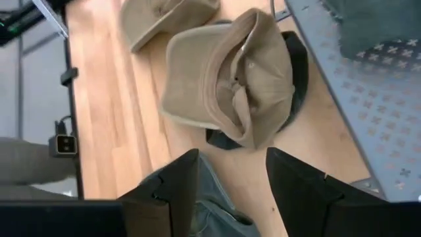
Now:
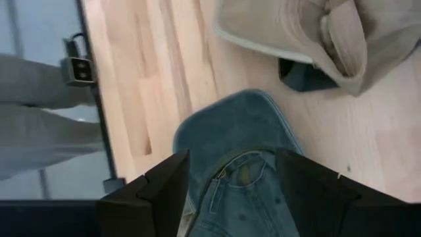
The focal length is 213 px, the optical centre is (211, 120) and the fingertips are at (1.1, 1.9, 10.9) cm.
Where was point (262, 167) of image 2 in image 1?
[207, 215]
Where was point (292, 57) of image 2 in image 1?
[209, 127]
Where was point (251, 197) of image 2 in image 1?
out of view
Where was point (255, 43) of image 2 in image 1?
[186, 119]
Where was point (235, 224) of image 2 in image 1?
out of view
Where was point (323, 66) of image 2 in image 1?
[226, 131]
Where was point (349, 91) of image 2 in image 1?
[249, 146]
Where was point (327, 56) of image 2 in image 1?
[233, 124]
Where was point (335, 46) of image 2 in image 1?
[239, 116]
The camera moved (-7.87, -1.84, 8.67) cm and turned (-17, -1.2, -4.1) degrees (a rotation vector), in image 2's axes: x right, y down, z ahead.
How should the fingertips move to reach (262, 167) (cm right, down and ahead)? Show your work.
Same point in image 1: (207, 215)
Lens distortion: small
Corrected for the turn = (207, 215) rotated by (17, 1.2, 4.1) degrees = (208, 146)
Parallax in x = 208 - 262 = -54 px
Pixels from centre = 208 - 211 = -3 px
Depth = (focal length * move right - pixels from centre * move ahead) / parallax = (213 * (-7.87) - (-3) * 8.67) / (-54) = (-1676.31 - (-26.01)) / (-54) = -1650.3 / (-54) = 30.6 cm
Right of the camera ≈ 7.5 cm
Down from the camera ≈ 6.8 cm
Offset = (right, down, depth) - fingertips = (7.5, 6.8, 30.6) - (1.1, 1.9, 10.9) = (6.4, 4.9, 19.7) cm
Between the fingers? no
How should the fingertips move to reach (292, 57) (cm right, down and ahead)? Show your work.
Same point in image 1: (209, 127)
Lens distortion: small
Corrected for the turn = (209, 127) rotated by (17, 1.2, 4.1) degrees = (215, 63)
Parallax in x = 215 - 292 = -77 px
Pixels from centre = 215 - 211 = 4 px
Depth = (focal length * move right - pixels from centre * move ahead) / parallax = (213 * (-7.87) - 4 * 8.67) / (-77) = (-1676.31 - 34.68) / (-77) = -1710.99 / (-77) = 22.2 cm
Right of the camera ≈ 8.6 cm
Down from the camera ≈ -6.6 cm
Offset = (right, down, depth) - fingertips = (8.6, -6.6, 22.2) - (1.1, 1.9, 10.9) = (7.5, -8.5, 11.3) cm
Between the fingers? no
